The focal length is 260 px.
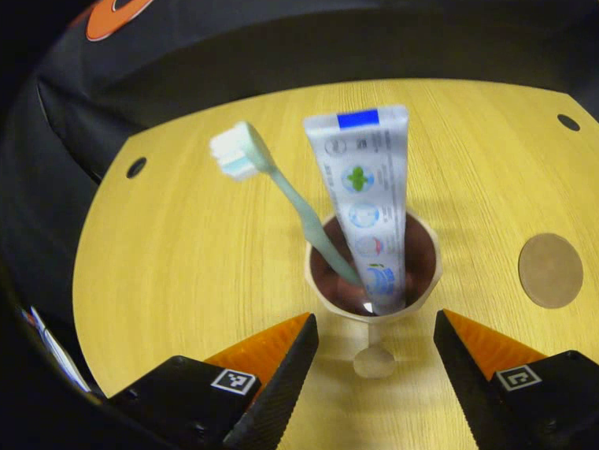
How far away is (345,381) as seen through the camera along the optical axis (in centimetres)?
17.3

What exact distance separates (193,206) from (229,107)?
0.249 meters

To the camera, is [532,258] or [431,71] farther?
[431,71]

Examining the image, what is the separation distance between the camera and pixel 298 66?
328mm

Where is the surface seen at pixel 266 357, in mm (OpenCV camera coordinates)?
(-20, 69, 104)

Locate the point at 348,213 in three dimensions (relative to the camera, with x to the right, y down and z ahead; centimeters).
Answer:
(2.5, -0.6, 12.8)

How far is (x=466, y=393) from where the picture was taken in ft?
0.220

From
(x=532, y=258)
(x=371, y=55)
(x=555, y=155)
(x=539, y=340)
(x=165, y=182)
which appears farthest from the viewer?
(x=165, y=182)

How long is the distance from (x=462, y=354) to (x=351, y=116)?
0.137 m

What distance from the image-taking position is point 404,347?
0.172m

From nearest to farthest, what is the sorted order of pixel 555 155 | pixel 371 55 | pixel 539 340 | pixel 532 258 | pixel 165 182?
1. pixel 539 340
2. pixel 532 258
3. pixel 555 155
4. pixel 371 55
5. pixel 165 182

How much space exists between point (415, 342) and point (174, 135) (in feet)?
1.774

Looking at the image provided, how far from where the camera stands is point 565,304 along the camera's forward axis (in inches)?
4.97

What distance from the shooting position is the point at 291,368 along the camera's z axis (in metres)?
0.104

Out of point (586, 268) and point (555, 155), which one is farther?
point (555, 155)

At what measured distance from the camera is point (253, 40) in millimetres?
280

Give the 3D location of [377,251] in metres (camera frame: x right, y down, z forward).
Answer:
(0.043, 0.017, 0.135)

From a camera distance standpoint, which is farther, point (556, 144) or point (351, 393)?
point (556, 144)

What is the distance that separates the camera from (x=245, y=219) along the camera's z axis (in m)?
0.280

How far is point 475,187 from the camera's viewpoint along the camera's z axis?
21.9 cm

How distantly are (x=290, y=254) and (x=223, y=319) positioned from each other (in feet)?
0.335

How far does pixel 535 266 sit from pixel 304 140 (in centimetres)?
32.7

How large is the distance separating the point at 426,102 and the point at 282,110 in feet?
0.755
